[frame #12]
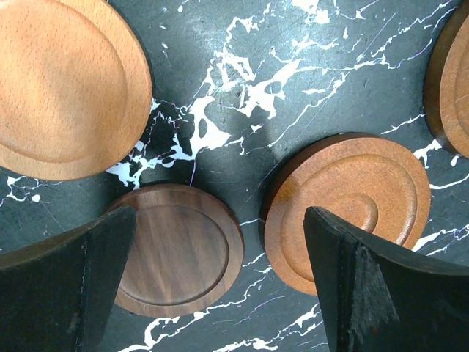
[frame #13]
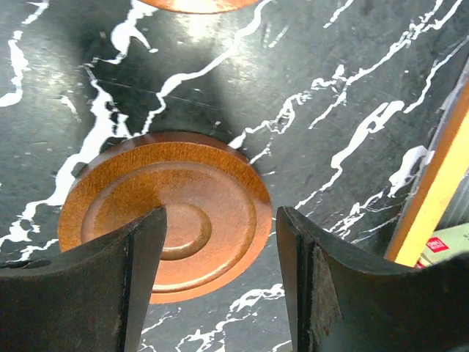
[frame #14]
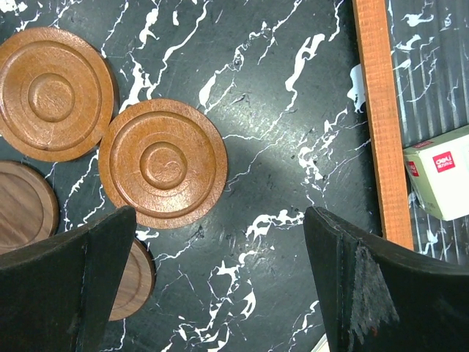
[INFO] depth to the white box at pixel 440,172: 20.4 cm
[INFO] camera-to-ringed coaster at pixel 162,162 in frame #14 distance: 24.5 cm
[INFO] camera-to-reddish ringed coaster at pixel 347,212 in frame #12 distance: 17.8 cm
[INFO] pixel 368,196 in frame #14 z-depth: 24.9 cm
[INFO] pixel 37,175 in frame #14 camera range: 25.0 cm
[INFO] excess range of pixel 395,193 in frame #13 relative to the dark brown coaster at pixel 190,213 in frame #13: 5.2 cm
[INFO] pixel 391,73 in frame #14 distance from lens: 21.3 cm
